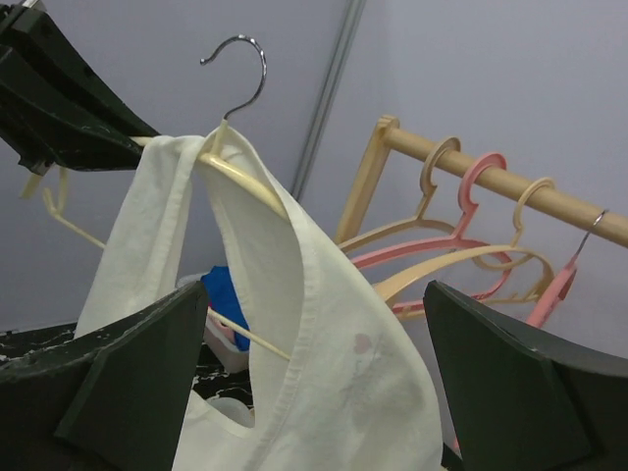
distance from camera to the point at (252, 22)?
771 mm
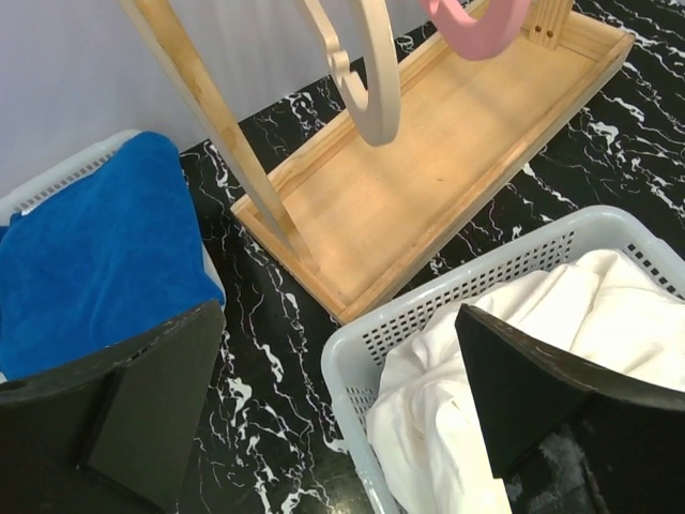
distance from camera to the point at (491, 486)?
275 mm
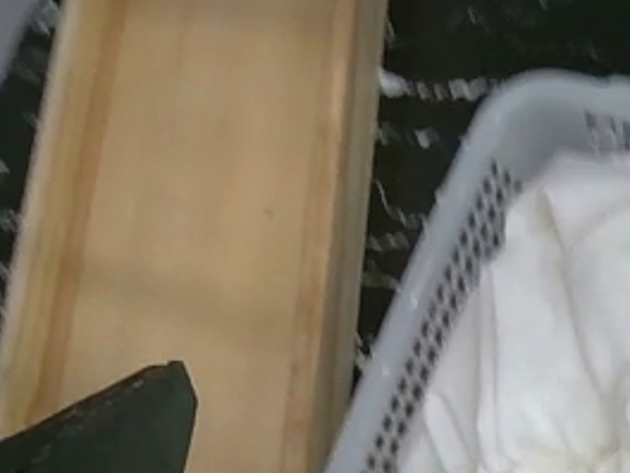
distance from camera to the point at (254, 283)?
651 mm
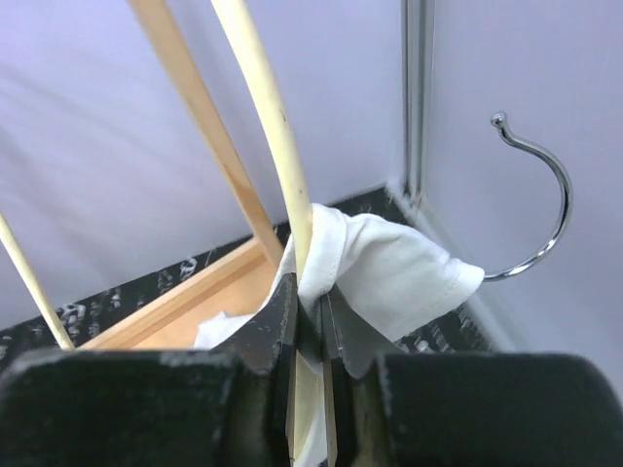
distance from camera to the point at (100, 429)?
30 mm
